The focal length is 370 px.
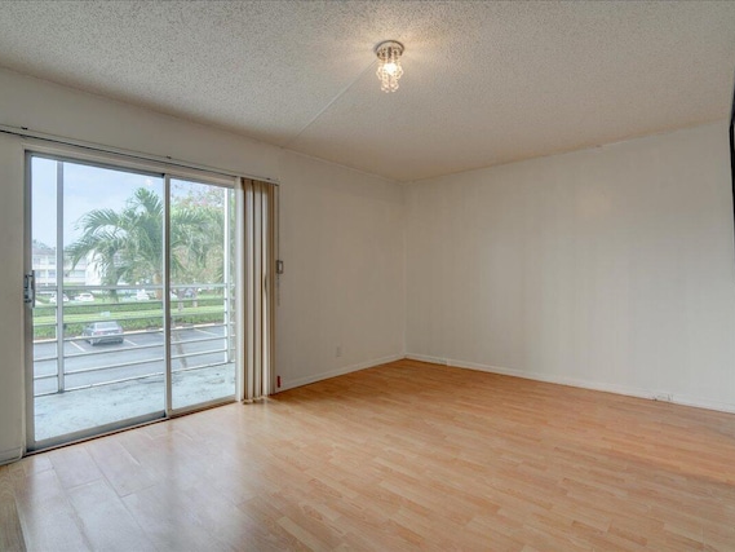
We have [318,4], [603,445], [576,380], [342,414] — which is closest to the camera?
[318,4]

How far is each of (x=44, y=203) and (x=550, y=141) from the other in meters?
4.78

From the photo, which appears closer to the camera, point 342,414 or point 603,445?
point 603,445

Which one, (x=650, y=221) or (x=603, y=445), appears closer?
(x=603, y=445)

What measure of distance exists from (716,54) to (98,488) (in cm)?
482

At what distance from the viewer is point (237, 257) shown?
3864 millimetres

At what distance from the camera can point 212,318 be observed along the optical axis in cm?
395

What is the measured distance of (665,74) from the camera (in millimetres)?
2698

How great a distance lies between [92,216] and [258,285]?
1.55 meters

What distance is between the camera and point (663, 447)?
276 cm

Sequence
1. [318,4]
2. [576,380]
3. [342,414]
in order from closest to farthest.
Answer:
[318,4] < [342,414] < [576,380]

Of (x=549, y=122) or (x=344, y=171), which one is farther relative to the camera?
(x=344, y=171)

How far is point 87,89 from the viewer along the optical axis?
9.48 feet

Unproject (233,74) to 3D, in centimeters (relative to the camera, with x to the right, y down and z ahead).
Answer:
(-97, -146, 270)

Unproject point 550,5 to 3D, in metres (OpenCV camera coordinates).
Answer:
(0.99, -1.46, 2.01)

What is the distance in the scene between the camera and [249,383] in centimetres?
387

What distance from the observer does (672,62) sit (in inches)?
100

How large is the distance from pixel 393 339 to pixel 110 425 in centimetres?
369

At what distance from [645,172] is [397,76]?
3.04 metres

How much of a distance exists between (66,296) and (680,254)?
18.9ft

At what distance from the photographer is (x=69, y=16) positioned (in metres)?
2.08

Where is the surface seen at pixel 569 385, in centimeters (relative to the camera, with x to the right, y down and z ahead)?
(237, 129, 436)

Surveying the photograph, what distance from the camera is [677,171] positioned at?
3.73 metres
